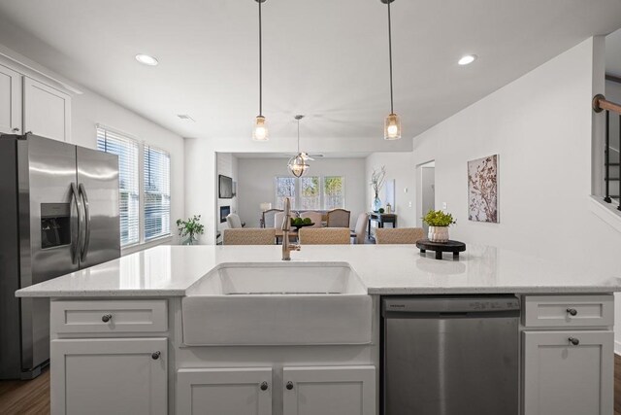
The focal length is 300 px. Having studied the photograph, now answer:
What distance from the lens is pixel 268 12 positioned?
6.70 ft

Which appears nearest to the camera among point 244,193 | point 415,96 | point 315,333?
point 315,333

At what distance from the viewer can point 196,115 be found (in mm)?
4480

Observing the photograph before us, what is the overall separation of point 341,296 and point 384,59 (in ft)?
7.85

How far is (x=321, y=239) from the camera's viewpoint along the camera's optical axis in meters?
2.80

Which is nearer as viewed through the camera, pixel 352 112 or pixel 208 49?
pixel 208 49

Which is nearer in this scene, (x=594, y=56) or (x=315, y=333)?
(x=315, y=333)

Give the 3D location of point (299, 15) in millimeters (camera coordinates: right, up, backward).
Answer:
(-77, 1329, -2074)

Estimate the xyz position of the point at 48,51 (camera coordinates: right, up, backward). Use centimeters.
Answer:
(-226, 134, -258)

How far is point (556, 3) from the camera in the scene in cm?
197

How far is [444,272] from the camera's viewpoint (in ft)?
4.63

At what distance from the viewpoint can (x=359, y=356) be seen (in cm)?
118

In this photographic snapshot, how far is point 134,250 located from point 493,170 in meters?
4.83

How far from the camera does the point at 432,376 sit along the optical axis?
1.16m

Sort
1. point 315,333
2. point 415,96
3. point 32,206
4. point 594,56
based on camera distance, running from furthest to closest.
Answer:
point 415,96 → point 594,56 → point 32,206 → point 315,333

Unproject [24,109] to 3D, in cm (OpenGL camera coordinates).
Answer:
(-211, 72, -221)

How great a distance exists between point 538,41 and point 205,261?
306cm

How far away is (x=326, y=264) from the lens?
1.65 meters

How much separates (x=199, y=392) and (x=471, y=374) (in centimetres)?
105

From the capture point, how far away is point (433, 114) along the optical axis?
14.8 ft

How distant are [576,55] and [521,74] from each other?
0.58 metres

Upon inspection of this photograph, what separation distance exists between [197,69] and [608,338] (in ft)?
11.3

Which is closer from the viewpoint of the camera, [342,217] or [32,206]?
[32,206]
